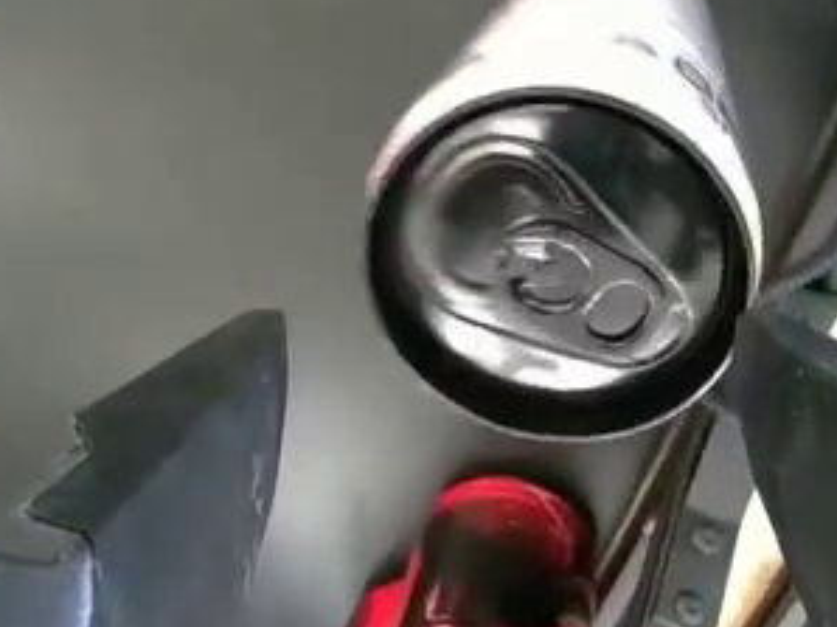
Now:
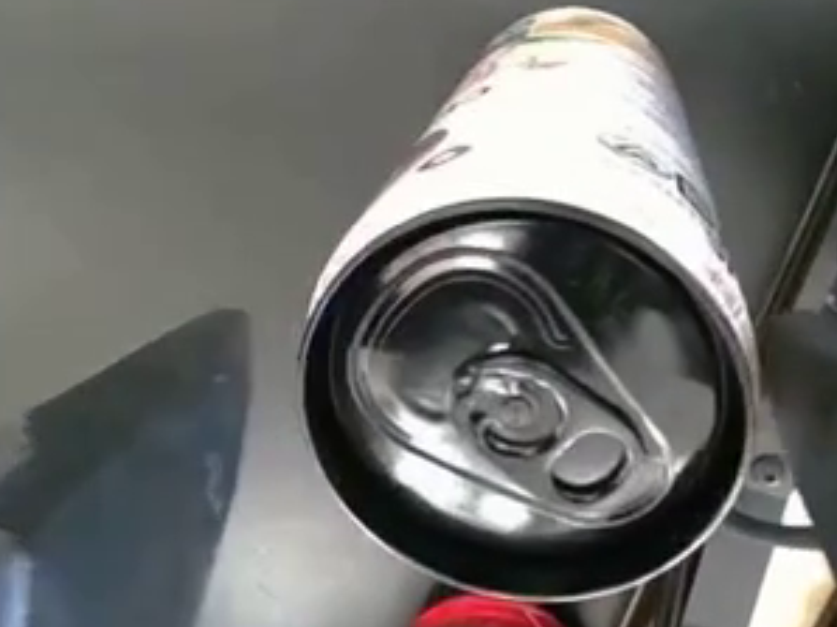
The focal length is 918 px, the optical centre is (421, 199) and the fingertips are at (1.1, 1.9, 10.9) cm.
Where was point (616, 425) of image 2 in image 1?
[639, 277]
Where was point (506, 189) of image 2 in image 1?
[533, 80]
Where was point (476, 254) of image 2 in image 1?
[506, 141]
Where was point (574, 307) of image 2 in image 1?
[592, 184]
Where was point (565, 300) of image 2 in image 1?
[584, 177]
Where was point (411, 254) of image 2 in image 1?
[453, 140]
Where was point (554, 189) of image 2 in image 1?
[573, 78]
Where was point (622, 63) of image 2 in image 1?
out of view
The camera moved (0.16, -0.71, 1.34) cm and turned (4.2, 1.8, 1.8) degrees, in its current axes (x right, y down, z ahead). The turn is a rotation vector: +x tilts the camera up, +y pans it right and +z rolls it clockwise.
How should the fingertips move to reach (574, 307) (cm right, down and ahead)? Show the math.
Same point in image 1: (592, 184)
Lens distortion: small
Corrected for the turn = (592, 184) rotated by (-4.2, -1.8, -1.8) degrees = (563, 246)
Shift in y = 246 - 307 = -61 px
Pixels from centre = 246 - 199 = 47 px
Depth = (focal length · move down - pixels from centre · move ahead) / shift = (918 · (-0.71) - 47 · 1.34) / (-61) = (-651.78 - 62.98) / (-61) = -714.76 / (-61) = 11.7 cm
Right of the camera = (x - centre x) · depth / focal length = (574 - 421) · 11.7 / 918 = 1.9 cm
Down from the camera = (y - centre y) · depth / focal length = (307 - 199) · 11.7 / 918 = 1.4 cm
From the fingertips = (right, down, depth) - fingertips = (1.9, 1.4, 11.7) - (1.1, 1.9, 10.9) = (0.8, -0.5, 0.8) cm
Between the fingers? maybe
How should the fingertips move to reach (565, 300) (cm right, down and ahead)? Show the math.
Same point in image 1: (584, 177)
Lens distortion: small
Corrected for the turn = (584, 177) rotated by (-4.2, -1.8, -1.8) degrees = (555, 240)
Shift in y = 240 - 300 = -60 px
Pixels from centre = 240 - 199 = 41 px
Depth = (focal length · move down - pixels from centre · move ahead) / shift = (918 · (-0.71) - 41 · 1.34) / (-60) = (-651.78 - 54.94) / (-60) = -706.72 / (-60) = 11.8 cm
Right of the camera = (x - centre x) · depth / focal length = (565 - 421) · 11.8 / 918 = 1.9 cm
Down from the camera = (y - centre y) · depth / focal length = (300 - 199) · 11.8 / 918 = 1.3 cm
From the fingertips = (right, down, depth) - fingertips = (1.9, 1.3, 11.8) - (1.1, 1.9, 10.9) = (0.8, -0.6, 0.9) cm
Between the fingers? maybe
